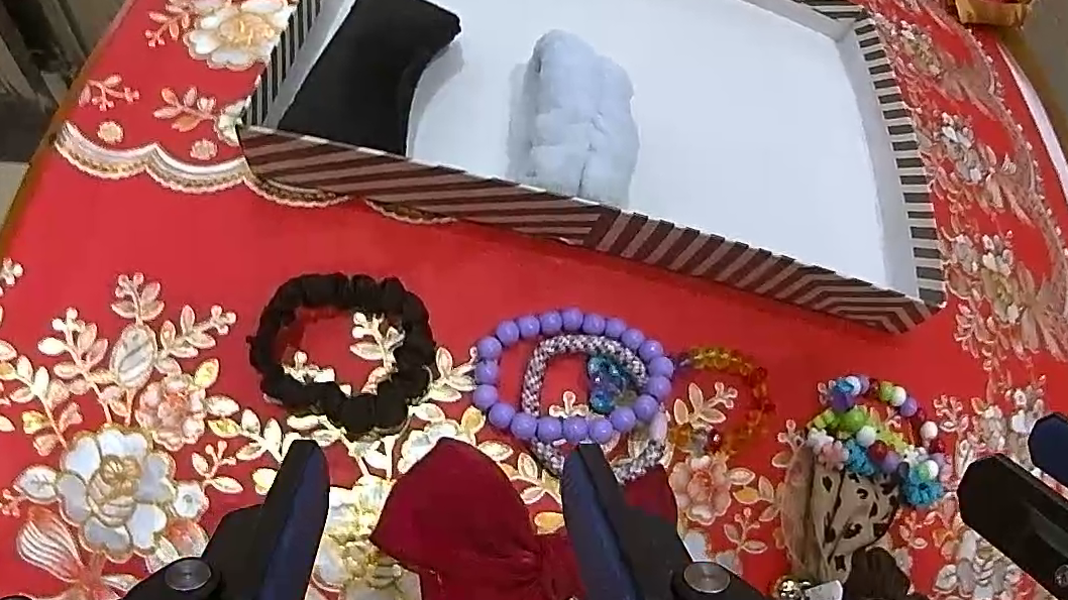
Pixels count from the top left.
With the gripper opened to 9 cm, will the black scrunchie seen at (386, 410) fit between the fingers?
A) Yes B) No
A) Yes
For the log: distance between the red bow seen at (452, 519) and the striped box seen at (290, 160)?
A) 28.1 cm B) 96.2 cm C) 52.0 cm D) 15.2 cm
D) 15.2 cm
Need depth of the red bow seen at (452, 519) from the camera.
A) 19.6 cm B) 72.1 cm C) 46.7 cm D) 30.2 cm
A) 19.6 cm
